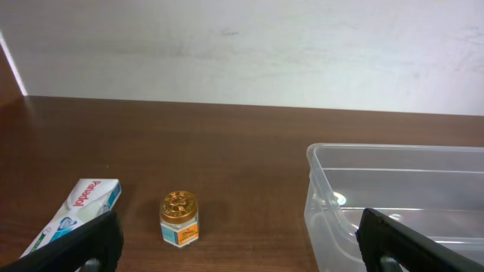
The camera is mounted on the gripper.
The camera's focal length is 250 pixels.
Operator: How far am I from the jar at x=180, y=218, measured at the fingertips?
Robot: The fingertips are 6.9 inches from the jar at x=180, y=218.
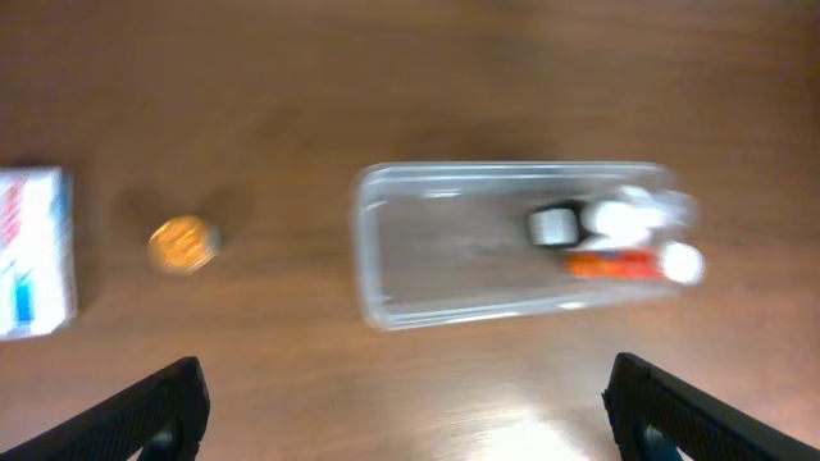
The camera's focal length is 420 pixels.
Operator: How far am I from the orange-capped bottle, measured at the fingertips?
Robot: The fingertips are 11.7 inches from the orange-capped bottle.
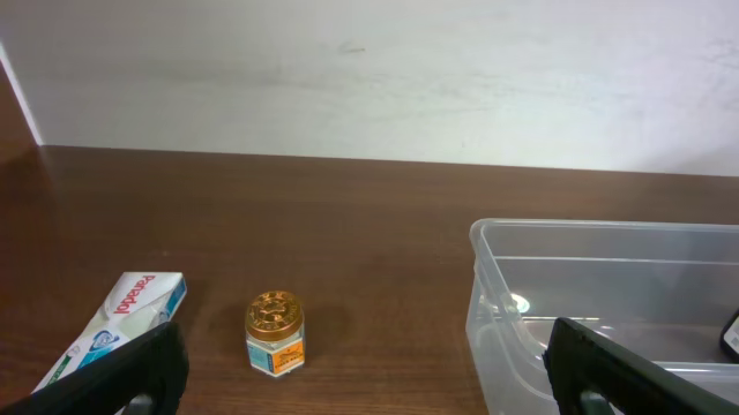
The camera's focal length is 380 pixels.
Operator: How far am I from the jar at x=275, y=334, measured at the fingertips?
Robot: The fingertips are 6.9 inches from the jar at x=275, y=334.
